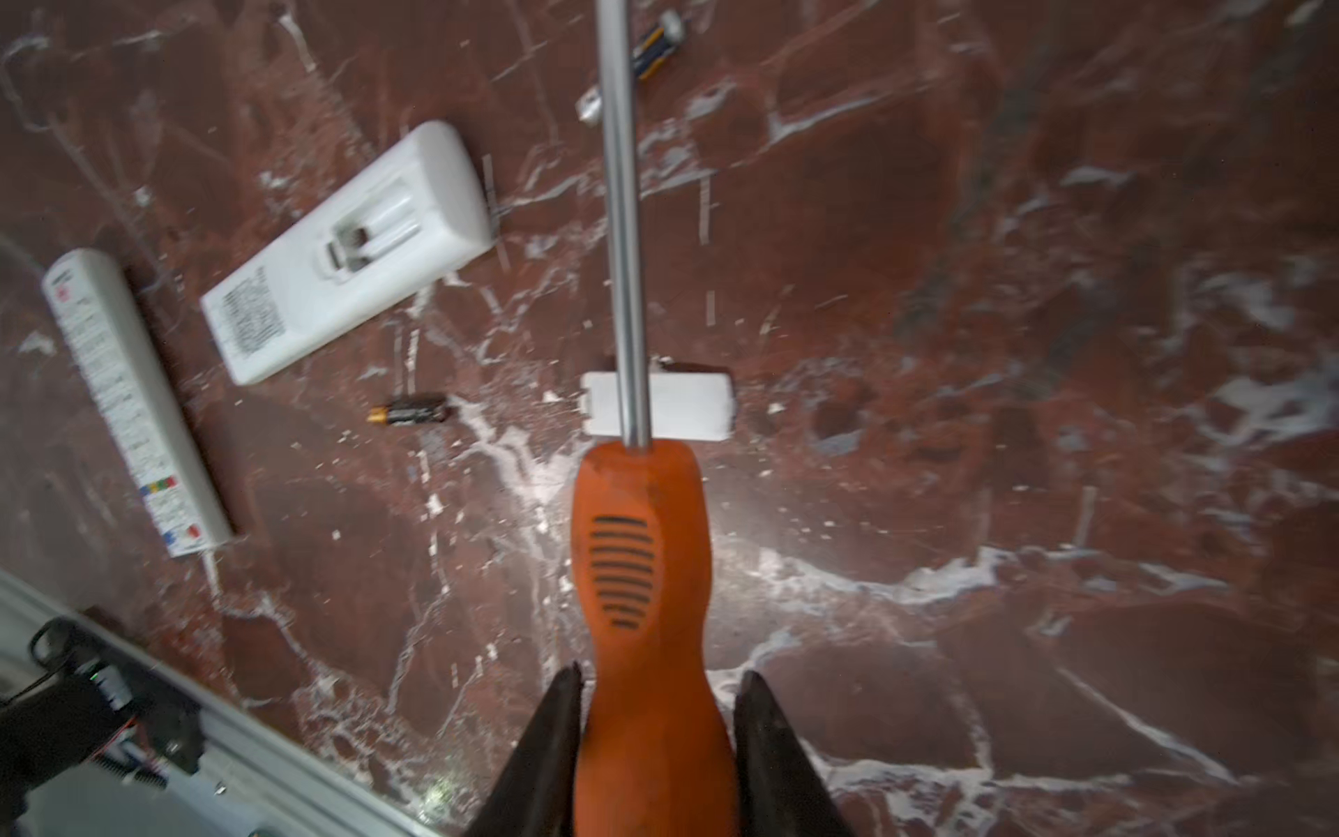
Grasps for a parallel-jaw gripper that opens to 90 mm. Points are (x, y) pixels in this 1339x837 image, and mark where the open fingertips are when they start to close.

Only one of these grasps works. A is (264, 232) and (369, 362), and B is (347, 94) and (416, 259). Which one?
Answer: A

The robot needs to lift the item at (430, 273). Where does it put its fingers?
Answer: [[315, 202], [372, 347]]

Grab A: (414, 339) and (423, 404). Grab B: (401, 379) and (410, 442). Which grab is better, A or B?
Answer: B

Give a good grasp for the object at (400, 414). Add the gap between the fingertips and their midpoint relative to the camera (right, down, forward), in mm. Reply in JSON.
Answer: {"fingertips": [[407, 379], [418, 442]], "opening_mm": 30, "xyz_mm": [-122, -5, 240]}

